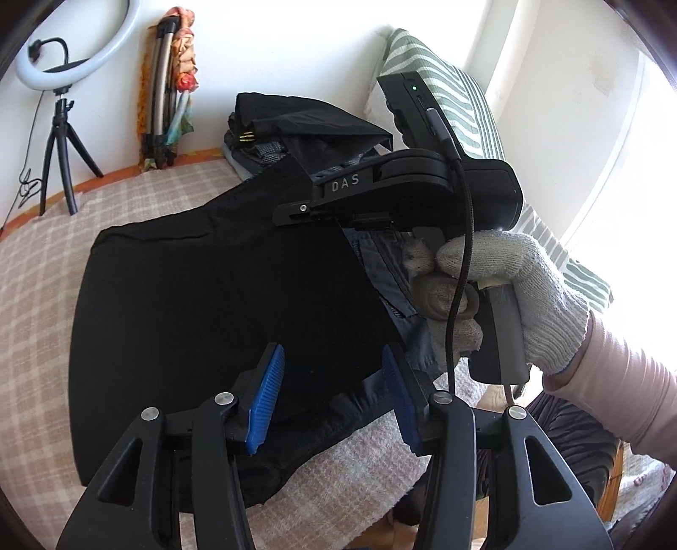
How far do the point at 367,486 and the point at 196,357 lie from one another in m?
0.158

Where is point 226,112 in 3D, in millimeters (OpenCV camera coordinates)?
(-232, -366, 441)

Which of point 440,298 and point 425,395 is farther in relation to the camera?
point 440,298

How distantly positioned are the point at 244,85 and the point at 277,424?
60.1 centimetres

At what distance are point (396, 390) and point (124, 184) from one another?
0.494m

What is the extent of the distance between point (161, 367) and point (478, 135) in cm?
98.0

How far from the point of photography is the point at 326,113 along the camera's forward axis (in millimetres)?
416

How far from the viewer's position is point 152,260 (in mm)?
199

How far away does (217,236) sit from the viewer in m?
0.218

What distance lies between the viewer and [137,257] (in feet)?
0.641

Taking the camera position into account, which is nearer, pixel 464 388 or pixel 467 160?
pixel 467 160

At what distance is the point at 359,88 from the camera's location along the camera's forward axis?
23.39 inches

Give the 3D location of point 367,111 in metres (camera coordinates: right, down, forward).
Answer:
(0.092, -0.469, 0.599)

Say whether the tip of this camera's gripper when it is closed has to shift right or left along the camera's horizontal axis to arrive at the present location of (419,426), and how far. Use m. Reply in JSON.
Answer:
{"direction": "right", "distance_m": 0.026}

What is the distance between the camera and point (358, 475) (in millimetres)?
151

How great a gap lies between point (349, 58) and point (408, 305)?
0.658 metres

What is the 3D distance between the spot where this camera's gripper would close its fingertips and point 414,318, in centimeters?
15.5

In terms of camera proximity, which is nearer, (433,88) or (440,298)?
(440,298)

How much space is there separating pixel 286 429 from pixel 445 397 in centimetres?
12.3

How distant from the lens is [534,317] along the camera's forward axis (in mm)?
108

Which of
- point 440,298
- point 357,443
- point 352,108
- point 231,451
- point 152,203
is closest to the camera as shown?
point 231,451

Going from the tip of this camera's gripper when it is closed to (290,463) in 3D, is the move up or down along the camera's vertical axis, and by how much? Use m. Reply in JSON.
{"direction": "down", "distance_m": 0.080}

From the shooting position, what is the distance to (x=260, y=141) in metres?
0.324

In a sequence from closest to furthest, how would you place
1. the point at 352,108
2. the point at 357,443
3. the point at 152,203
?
the point at 357,443
the point at 152,203
the point at 352,108

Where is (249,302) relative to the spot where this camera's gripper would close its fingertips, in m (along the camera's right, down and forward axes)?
(-0.064, -0.019, 0.060)

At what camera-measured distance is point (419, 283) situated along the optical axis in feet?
0.479

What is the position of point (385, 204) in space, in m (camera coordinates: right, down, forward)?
(0.029, -0.043, 0.138)
